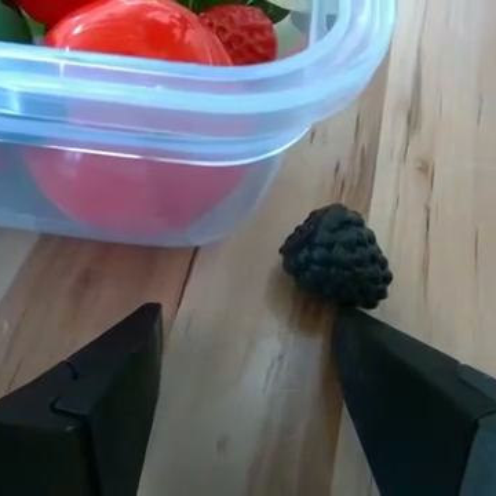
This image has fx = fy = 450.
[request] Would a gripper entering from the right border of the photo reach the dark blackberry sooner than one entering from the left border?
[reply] yes
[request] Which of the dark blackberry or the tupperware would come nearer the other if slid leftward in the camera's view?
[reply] the dark blackberry
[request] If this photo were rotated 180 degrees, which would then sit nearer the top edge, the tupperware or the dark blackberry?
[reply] the dark blackberry
